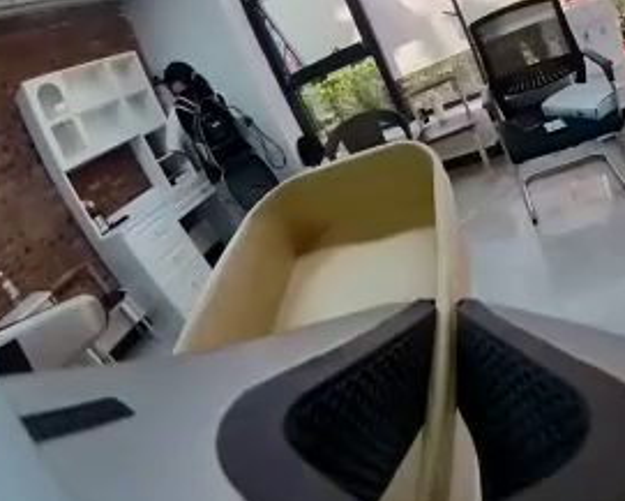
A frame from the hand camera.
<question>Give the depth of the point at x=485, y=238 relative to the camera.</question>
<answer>Roughly 148.7 centimetres from the viewpoint.</answer>
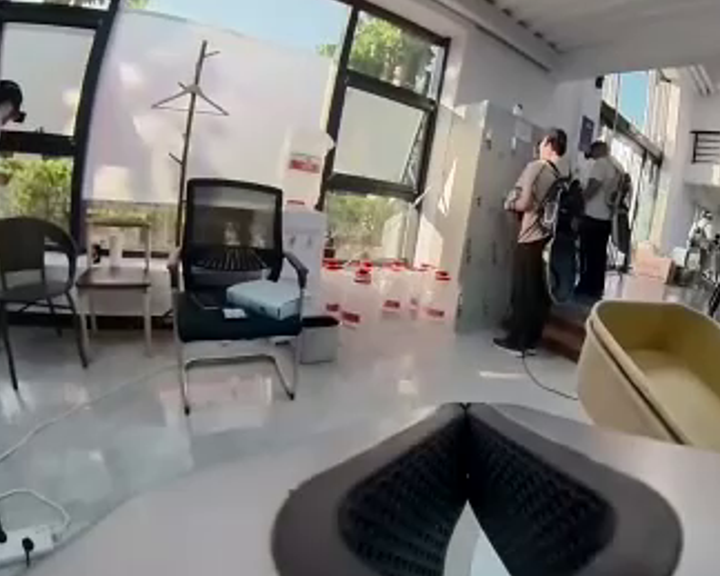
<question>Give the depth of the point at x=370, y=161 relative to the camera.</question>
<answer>Roughly 257.5 centimetres from the viewpoint.</answer>
